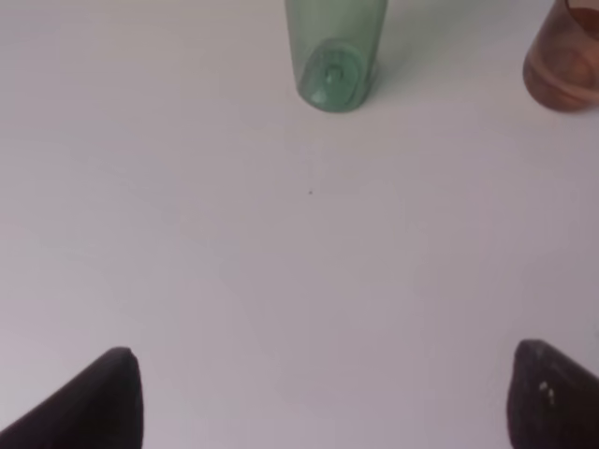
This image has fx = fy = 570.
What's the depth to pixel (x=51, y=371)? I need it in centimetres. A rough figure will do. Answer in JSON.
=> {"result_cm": 37}
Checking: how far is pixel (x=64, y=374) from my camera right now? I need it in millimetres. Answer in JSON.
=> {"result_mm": 373}
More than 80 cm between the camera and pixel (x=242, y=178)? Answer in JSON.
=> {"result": false}
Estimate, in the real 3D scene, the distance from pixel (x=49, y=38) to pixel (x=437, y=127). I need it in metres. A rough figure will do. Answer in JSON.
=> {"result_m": 0.31}
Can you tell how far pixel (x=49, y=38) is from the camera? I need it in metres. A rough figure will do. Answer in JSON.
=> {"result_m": 0.45}
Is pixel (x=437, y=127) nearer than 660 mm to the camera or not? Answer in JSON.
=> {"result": true}
